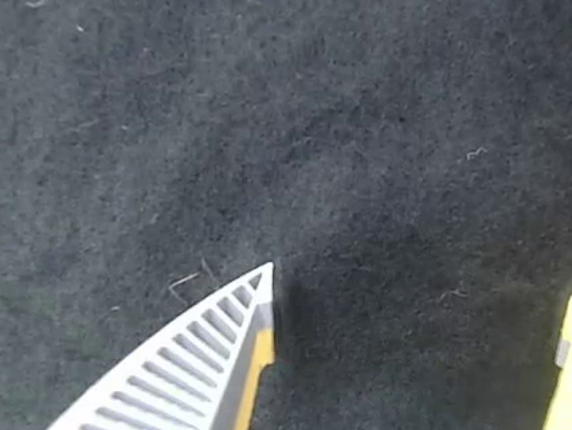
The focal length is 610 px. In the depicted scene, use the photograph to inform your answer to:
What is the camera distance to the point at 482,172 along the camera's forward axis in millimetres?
123

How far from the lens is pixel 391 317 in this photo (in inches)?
5.03

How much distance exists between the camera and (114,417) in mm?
90

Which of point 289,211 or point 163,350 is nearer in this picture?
point 163,350

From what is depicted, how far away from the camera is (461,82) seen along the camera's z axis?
0.120 meters

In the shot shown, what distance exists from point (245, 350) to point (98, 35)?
68 mm

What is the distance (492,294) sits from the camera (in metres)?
0.126

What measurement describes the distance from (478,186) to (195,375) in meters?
0.067

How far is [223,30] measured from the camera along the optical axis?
0.121 meters

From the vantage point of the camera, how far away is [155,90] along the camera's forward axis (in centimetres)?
12.3

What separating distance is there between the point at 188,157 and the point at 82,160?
2.1cm

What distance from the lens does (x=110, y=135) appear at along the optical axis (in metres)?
0.124

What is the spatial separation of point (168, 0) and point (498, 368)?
0.332 ft

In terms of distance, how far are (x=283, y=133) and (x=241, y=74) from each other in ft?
0.048

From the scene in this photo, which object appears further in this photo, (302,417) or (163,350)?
(302,417)

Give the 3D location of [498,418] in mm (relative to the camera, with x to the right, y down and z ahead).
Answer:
(45, 43, 130)

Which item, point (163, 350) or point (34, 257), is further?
point (34, 257)

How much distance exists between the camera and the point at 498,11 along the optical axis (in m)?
0.118

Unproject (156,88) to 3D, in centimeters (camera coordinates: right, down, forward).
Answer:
(-2.6, -2.5, 12.2)

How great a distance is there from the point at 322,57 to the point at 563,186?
0.182ft

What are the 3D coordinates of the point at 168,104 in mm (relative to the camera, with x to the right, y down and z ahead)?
(-24, -22, 123)
